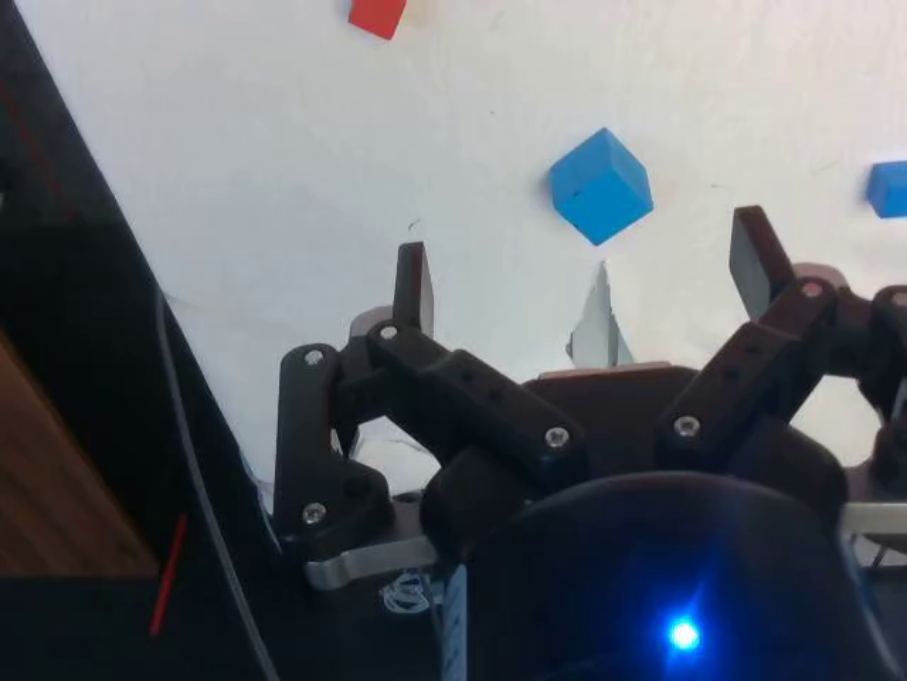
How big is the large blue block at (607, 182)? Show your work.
Real size ≈ 6.7 cm
Edge pixels: (563, 216), (638, 160)
Size in the image = √((638 - 563)² + (216 - 160)²) = 94 px
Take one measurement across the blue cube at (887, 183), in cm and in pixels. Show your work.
Real size ≈ 3.7 cm
Edge pixels: (887, 163), (887, 217)
Size in the image = 217 - 163 = 54 px
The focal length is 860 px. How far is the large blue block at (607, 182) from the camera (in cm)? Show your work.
Depth = focal length · real size / size in the image = 860 · 6.7 / 94 = 61.3 cm
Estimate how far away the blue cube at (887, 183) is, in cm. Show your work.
Depth = focal length · real size / size in the image = 860 · 3.7 / 54 = 58.9 cm
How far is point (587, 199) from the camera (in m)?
0.585
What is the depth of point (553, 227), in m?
0.667
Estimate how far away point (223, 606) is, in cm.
112.3
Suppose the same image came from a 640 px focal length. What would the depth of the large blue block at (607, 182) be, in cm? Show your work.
Depth = focal length · real size / size in the image = 640 · 6.7 / 94 = 45.6 cm
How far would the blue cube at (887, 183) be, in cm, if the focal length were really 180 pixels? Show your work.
Depth = focal length · real size / size in the image = 180 · 3.7 / 54 = 12.3 cm
